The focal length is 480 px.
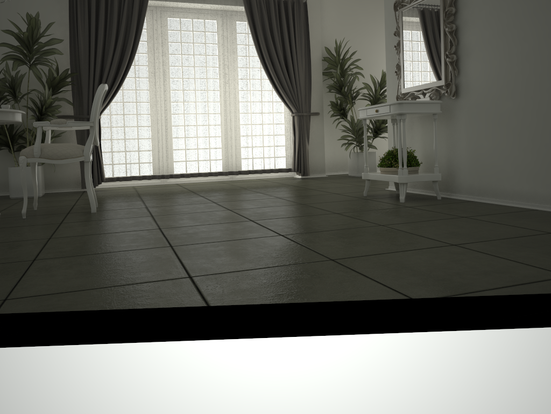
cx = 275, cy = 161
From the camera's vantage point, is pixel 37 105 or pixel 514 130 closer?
pixel 514 130

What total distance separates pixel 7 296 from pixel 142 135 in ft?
16.1

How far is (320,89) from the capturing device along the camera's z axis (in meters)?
7.23

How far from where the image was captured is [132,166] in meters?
6.32

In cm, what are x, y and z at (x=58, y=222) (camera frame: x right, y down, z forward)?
(-153, 42, 335)

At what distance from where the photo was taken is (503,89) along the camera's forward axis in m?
3.41

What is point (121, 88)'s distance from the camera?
626 cm

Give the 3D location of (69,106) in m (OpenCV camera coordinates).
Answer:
(-2.64, -0.71, 6.09)

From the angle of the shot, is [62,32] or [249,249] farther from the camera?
[62,32]

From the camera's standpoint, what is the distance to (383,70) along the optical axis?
26.0 feet

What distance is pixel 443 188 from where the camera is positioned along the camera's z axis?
4074mm

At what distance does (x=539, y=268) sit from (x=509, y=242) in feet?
1.48

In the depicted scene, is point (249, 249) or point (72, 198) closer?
point (249, 249)

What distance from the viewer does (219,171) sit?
672cm

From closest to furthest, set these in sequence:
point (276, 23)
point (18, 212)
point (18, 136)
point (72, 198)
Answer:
point (18, 212) < point (72, 198) < point (18, 136) < point (276, 23)

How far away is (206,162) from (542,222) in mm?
4620

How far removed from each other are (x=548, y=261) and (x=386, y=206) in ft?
5.75

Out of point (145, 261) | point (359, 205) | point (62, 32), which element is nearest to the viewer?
point (145, 261)

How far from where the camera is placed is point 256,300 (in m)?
1.48

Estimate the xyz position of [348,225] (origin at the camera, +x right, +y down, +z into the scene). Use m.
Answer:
(0.43, 0.37, 2.79)

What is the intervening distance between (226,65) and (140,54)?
117 cm

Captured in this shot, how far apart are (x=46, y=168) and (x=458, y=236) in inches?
208

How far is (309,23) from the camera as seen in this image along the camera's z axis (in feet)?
23.4
